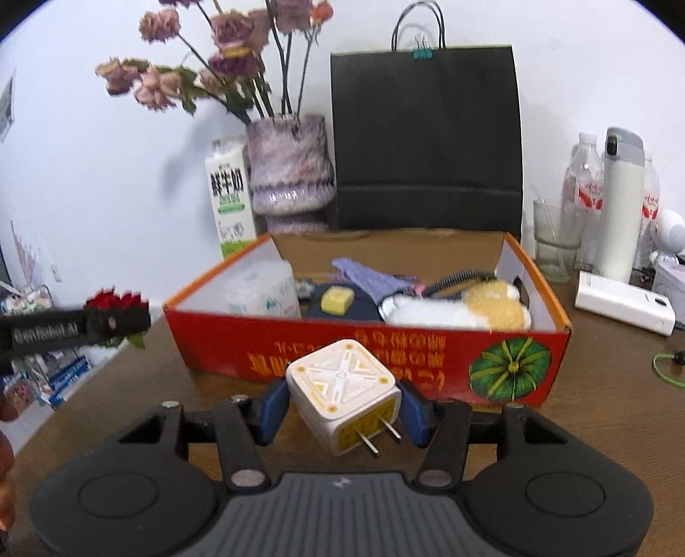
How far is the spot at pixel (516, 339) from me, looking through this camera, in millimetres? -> I'd estimate 182 millimeters.
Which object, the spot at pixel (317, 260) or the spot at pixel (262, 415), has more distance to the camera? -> My answer is the spot at pixel (317, 260).
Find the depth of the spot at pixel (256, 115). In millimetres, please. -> Its depth is about 431 millimeters.
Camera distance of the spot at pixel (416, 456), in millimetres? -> Depth: 189 millimeters.
